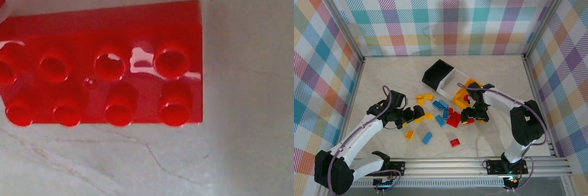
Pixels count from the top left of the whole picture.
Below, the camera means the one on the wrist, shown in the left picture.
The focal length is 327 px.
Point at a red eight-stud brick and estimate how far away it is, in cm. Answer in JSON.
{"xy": [105, 74], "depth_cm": 8.8}
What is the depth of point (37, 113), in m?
0.104
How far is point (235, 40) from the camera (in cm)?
9.9
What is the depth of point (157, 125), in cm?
12.4
